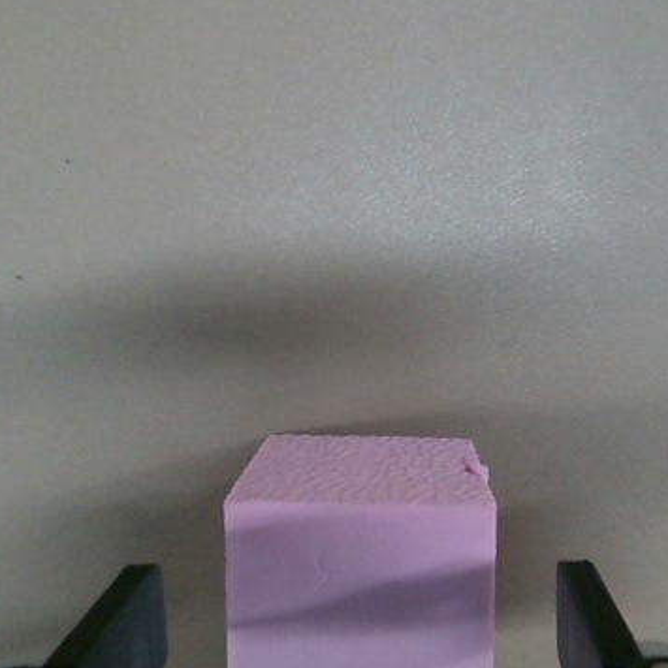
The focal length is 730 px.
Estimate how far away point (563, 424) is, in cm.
21.7
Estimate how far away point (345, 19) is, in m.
0.206
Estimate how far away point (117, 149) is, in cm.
20.7
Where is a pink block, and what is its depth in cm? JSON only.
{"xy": [360, 539], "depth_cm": 15.7}
